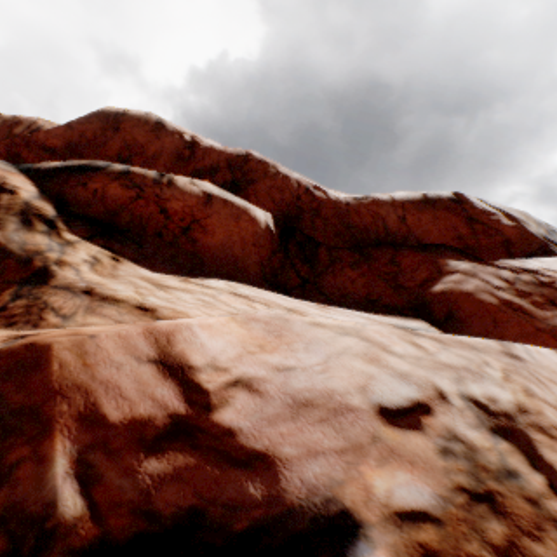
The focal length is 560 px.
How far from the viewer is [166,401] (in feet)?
13.6

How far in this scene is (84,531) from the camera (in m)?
3.00

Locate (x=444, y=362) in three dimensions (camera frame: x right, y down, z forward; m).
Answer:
(1.65, 0.84, 5.79)

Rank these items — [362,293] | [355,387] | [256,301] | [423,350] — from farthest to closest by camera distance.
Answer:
[362,293], [256,301], [423,350], [355,387]

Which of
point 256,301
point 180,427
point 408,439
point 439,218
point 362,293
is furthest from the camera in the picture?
point 439,218

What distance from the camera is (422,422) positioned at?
469 cm

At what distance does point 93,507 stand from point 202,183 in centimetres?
1414

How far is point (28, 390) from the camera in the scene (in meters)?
3.78

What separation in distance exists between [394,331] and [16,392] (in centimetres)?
392

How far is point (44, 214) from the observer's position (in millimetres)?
12460

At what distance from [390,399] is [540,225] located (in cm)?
1839

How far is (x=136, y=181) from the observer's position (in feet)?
48.3

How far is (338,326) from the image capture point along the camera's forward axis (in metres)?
6.01

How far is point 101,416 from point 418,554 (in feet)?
7.09

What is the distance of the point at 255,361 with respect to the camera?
196 inches

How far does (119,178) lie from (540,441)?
12.5 metres

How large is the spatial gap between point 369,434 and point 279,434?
74cm

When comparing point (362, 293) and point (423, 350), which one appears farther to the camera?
point (362, 293)

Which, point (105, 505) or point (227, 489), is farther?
point (227, 489)

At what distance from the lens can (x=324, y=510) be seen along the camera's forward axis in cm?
355

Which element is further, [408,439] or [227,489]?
[408,439]

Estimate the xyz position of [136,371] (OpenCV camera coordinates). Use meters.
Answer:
(-1.11, 0.72, 4.27)

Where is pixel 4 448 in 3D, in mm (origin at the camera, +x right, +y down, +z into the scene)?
(-1734, 1068, 3415)
